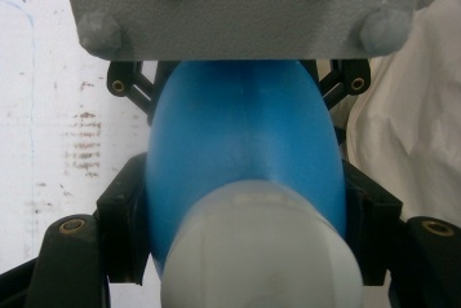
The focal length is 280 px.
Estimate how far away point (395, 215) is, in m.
0.071
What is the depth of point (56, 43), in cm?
30.2
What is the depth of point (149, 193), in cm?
8.1
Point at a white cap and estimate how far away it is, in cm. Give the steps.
Pixel: (260, 254)
Edge pixels: (173, 244), (345, 244)
Apparent size = 345 - 173 = 172 px
Actual size ≈ 3.4 cm
Depth = focal length × actual size / apparent size = 280 × 3.4 / 172 = 5.5 cm
